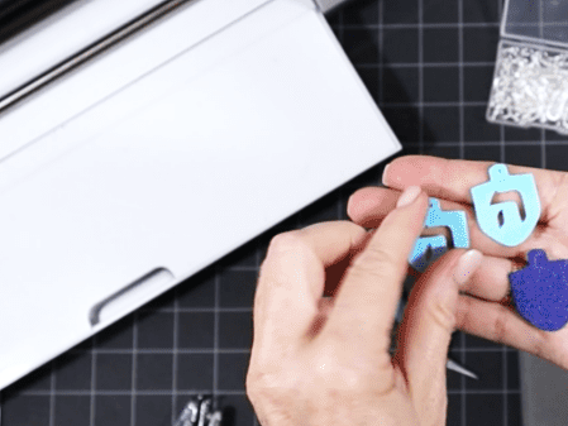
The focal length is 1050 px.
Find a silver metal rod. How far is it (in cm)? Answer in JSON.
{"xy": [96, 49], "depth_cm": 56.0}
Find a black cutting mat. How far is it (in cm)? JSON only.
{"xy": [443, 110], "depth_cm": 66.2}
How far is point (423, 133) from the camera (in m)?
0.660
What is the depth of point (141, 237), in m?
0.579
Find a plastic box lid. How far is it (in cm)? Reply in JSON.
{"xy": [564, 8], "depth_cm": 64.6}
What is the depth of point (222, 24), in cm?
56.9
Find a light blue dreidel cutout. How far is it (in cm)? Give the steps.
Location: (506, 211)
Opposite edges: (499, 163), (512, 245)
Span in the image = sqrt((512 - 499)**2 + (245 - 163)**2) = 83 px
True span ~ 4.2 cm
Depth = focal length * true span / span in the image = 1050 * 4.2 / 83 = 53.1 cm
